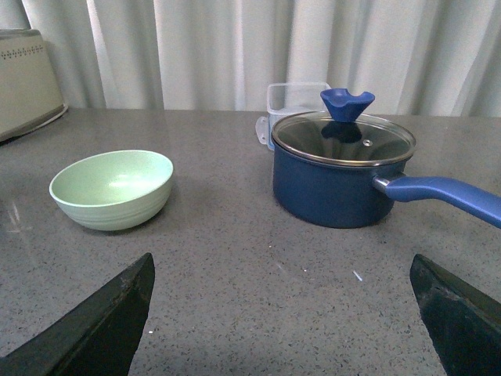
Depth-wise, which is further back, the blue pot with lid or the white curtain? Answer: the white curtain
